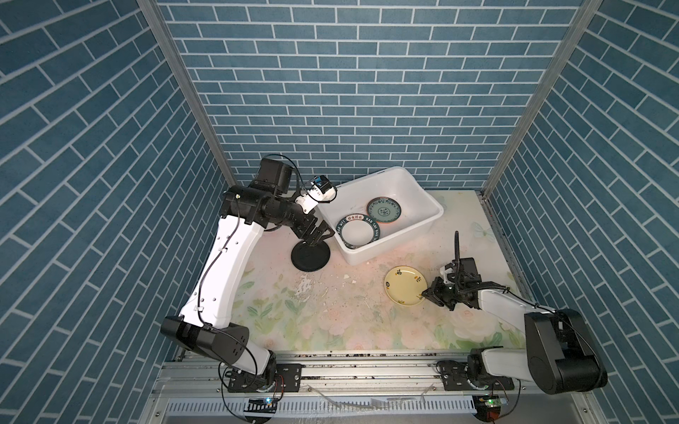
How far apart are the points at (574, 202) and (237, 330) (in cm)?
94.6
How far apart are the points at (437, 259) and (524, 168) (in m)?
0.483
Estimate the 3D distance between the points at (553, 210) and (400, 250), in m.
0.529
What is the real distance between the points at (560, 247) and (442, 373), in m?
0.542
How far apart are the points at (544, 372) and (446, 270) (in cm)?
45.2
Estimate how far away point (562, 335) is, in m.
0.481
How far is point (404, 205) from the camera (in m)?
1.180
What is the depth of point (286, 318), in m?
0.864
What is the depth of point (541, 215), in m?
0.913
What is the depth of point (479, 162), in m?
1.148
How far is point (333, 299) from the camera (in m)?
0.903
